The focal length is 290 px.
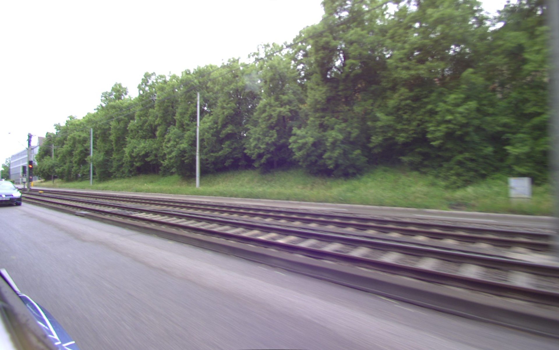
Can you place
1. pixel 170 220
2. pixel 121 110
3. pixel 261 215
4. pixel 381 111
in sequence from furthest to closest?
pixel 121 110 > pixel 381 111 > pixel 261 215 > pixel 170 220

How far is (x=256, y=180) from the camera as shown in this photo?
29.3 meters

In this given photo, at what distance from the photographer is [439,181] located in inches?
731

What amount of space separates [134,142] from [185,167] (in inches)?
629

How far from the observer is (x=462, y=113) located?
16992mm

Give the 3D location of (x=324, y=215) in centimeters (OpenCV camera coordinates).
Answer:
(203, 168, 1206)

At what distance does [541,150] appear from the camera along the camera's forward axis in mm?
15119

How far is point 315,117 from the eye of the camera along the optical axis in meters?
26.0

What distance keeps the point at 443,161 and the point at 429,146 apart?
5.02 ft

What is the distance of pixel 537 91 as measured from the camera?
16284mm

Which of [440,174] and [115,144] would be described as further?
[115,144]

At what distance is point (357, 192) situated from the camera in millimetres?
20492

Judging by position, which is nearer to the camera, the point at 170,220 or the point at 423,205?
the point at 170,220

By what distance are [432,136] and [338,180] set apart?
7.75 m

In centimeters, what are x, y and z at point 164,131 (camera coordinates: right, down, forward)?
(-1643, -606, 4289)

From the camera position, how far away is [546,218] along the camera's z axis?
12984 millimetres

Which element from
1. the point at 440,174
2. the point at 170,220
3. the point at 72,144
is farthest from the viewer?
the point at 72,144

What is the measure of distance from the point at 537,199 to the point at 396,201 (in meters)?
6.40

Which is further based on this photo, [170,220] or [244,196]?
[244,196]

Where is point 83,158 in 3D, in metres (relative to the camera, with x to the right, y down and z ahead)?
(-43.49, -3.44, 66.06)

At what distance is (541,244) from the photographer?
5990 millimetres

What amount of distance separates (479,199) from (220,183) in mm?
23324

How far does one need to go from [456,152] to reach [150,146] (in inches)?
1563
